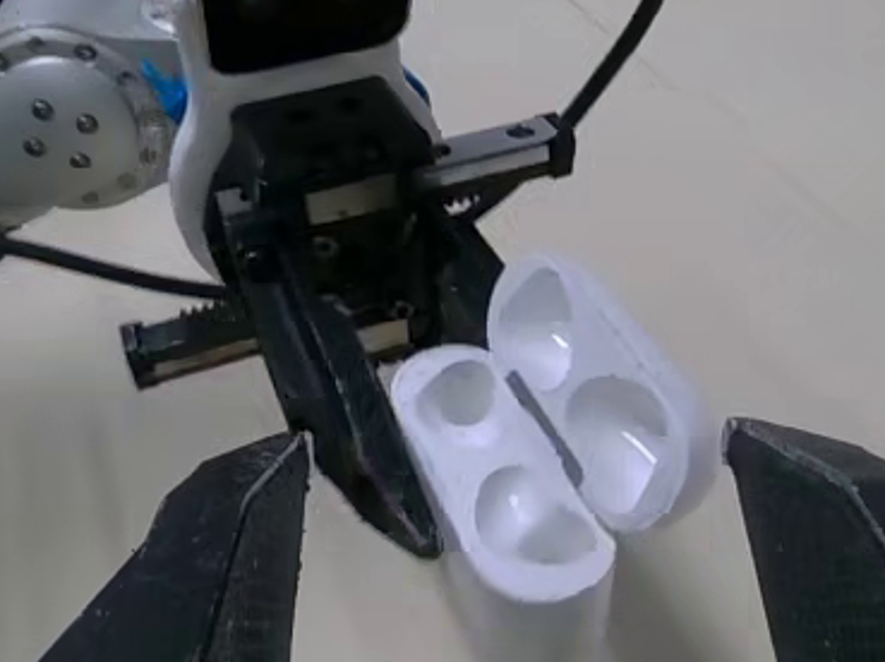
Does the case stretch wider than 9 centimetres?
no
